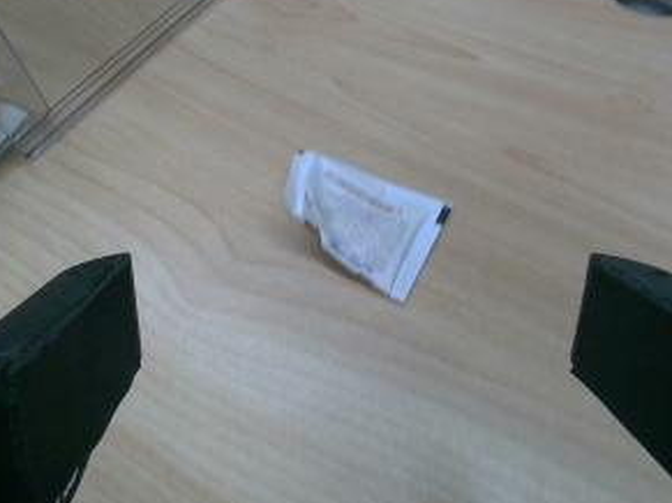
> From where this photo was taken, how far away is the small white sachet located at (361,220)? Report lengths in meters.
Approximately 0.199 m.
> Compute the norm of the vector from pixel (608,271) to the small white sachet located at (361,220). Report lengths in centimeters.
Looks like 11.9 cm.
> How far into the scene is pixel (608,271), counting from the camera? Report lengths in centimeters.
8.7 cm from the camera.
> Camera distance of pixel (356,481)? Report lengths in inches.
Looks like 6.2 in.
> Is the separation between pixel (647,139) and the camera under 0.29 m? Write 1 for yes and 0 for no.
1
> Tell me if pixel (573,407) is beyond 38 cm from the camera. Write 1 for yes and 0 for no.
0
